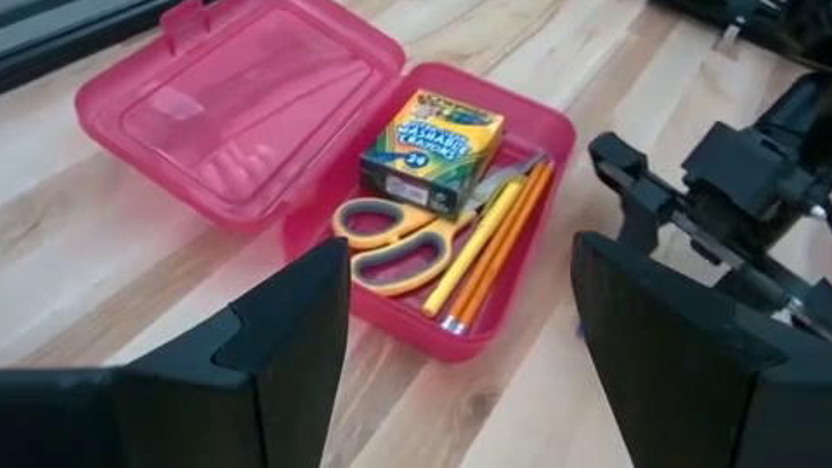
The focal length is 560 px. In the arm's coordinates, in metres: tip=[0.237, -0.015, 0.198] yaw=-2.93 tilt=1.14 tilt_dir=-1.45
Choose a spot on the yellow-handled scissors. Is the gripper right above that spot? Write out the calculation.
Yellow-handled scissors: pixel (416, 231)
Spot straight below the gripper: below the picture
Gap right in the picture ≈ 0.035 m
Gap up in the picture ≈ 0.167 m
Picture right, in the arm's axes = (cos(yaw), sin(yaw)) = (cos(-2.93), sin(-2.93)) = (-0.978, -0.210)
Picture up, in the arm's axes = (-sin(yaw), cos(yaw)) = (0.210, -0.978)
Move = gap right × picture right + gap up × picture up = 0.035 × (-0.978, -0.210) + 0.167 × (0.210, -0.978) = (0.001, -0.171) m
Target = tip + move = (0.237, -0.015) + (0.001, -0.171) = (0.238, -0.186) m
Length of the move = √(0.001² + (-0.171)²) = 0.171 m
Lined up (within 0.02 m)? 0.171 ≥ 0.02, so no
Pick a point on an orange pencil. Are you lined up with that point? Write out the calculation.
Orange pencil: pixel (501, 252)
Spot straight below the gripper: below the picture
Gap right in the picture ≈ 0.091 m
Gap up in the picture ≈ 0.155 m
Picture right, in the arm's axes = (cos(yaw), sin(yaw)) = (cos(-2.93), sin(-2.93)) = (-0.978, -0.210)
Picture up, in the arm's axes = (-sin(yaw), cos(yaw)) = (0.210, -0.978)
Move = gap right × picture right + gap up × picture up = 0.091 × (-0.978, -0.210) + 0.155 × (0.210, -0.978) = (-0.056, -0.171) m
Target = tip + move = (0.237, -0.015) + (-0.056, -0.171) = (0.181, -0.186) m
Length of the move = √((-0.056)² + (-0.171)²) = 0.180 m
Lined up (within 0.02 m)? 0.180 ≥ 0.02, so no
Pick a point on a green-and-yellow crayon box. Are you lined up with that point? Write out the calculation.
Green-and-yellow crayon box: pixel (425, 163)
Spot straight below the gripper: below the picture
Gap right in the picture ≈ 0.035 m
Gap up in the picture ≈ 0.202 m
Picture right, in the arm's axes = (cos(yaw), sin(yaw)) = (cos(-2.93), sin(-2.93)) = (-0.978, -0.210)
Picture up, in the arm's axes = (-sin(yaw), cos(yaw)) = (0.210, -0.978)
Move = gap right × picture right + gap up × picture up = 0.035 × (-0.978, -0.210) + 0.202 × (0.210, -0.978) = (0.008, -0.205) m
Target = tip + move = (0.237, -0.015) + (0.008, -0.205) = (0.245, -0.220) m
Length of the move = √(0.008² + (-0.205)²) = 0.205 m
Lined up (within 0.02 m)? 0.205 ≥ 0.02, so no
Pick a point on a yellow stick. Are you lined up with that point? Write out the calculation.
Yellow stick: pixel (494, 215)
Spot straight below the gripper: below the picture
Gap right in the picture ≈ 0.087 m
Gap up in the picture ≈ 0.182 m
Picture right, in the arm's axes = (cos(yaw), sin(yaw)) = (cos(-2.93), sin(-2.93)) = (-0.978, -0.210)
Picture up, in the arm's axes = (-sin(yaw), cos(yaw)) = (0.210, -0.978)
Move = gap right × picture right + gap up × picture up = 0.087 × (-0.978, -0.210) + 0.182 × (0.210, -0.978) = (-0.047, -0.196) m
Target = tip + move = (0.237, -0.015) + (-0.047, -0.196) = (0.190, -0.211) m
Length of the move = √((-0.047)² + (-0.196)²) = 0.202 m
Lined up (within 0.02 m)? 0.202 ≥ 0.02, so no
